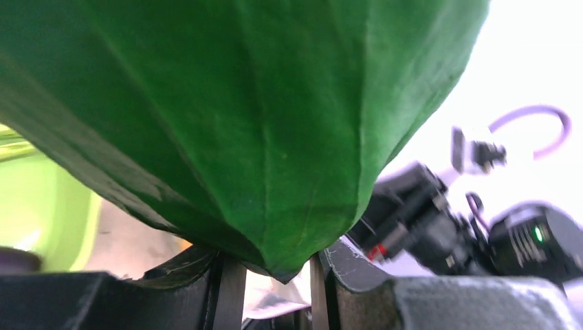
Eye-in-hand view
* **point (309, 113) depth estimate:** 5.8 cm.
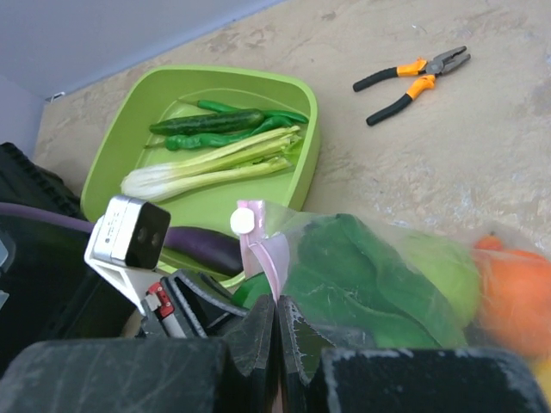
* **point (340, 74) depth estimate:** 52.9 cm.
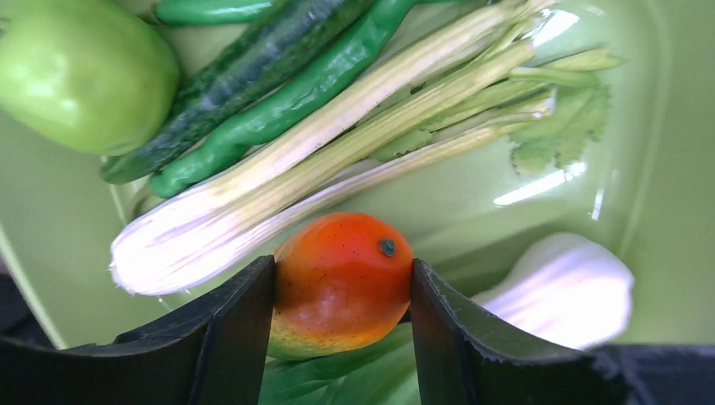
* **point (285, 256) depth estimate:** 13.9 cm.
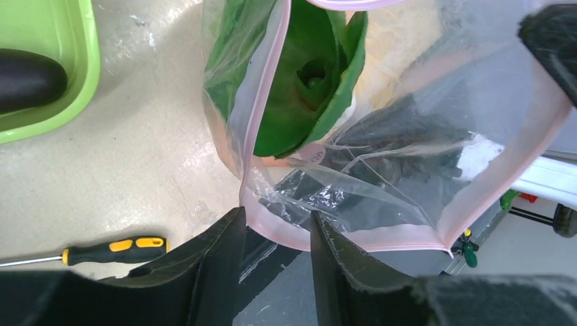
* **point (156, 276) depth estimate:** 6.5 cm.
